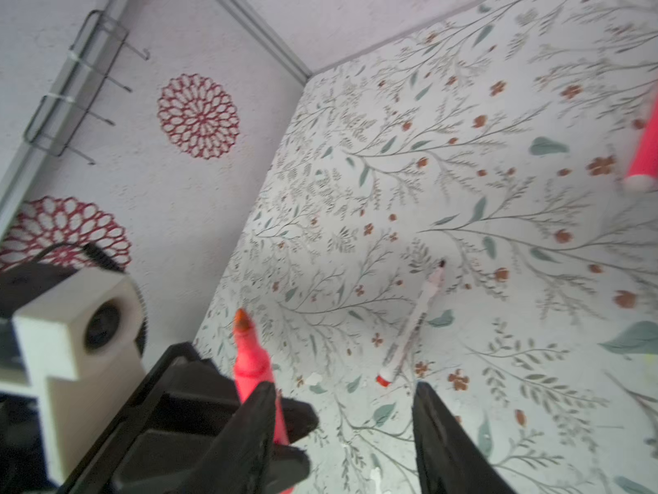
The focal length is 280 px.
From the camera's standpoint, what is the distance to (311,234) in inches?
18.25

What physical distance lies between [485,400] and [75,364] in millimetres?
256

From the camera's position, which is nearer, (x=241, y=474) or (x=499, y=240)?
(x=241, y=474)

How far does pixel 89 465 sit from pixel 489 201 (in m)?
0.33

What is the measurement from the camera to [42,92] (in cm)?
50.0

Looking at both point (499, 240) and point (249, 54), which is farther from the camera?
point (249, 54)

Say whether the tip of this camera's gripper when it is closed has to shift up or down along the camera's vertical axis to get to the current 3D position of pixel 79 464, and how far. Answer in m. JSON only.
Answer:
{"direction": "down", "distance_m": 0.045}

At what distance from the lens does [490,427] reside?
0.21 meters

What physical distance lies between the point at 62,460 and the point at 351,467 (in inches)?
9.46

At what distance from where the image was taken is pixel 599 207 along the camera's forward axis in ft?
0.66

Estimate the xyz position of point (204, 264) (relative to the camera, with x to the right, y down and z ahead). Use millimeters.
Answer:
(-314, 41, 718)

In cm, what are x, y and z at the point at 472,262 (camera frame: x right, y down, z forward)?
(13.8, 1.4, 25.8)

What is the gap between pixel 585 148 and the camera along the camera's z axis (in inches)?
8.60

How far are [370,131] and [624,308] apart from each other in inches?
14.32

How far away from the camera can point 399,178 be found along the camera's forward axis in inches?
14.26

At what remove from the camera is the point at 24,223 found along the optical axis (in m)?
0.52

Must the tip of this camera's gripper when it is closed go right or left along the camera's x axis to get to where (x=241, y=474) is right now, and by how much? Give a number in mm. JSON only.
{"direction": "left", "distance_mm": 25}

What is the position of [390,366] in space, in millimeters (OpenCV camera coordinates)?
(61, 109, 270)

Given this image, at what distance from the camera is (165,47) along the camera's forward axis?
0.58 metres

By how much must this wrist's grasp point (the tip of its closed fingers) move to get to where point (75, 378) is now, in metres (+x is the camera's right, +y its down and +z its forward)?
(-0.099, -0.002, 0.014)

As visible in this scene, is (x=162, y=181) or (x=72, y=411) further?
(x=162, y=181)

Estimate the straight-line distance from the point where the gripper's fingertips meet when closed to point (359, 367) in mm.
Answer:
234

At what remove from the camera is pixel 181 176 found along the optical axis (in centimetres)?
64.9

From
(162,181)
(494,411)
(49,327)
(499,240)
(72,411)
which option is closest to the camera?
(49,327)

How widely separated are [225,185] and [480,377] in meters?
0.67

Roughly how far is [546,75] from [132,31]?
2.301 ft

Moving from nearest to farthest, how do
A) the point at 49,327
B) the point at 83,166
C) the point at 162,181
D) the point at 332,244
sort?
the point at 49,327 < the point at 332,244 < the point at 83,166 < the point at 162,181
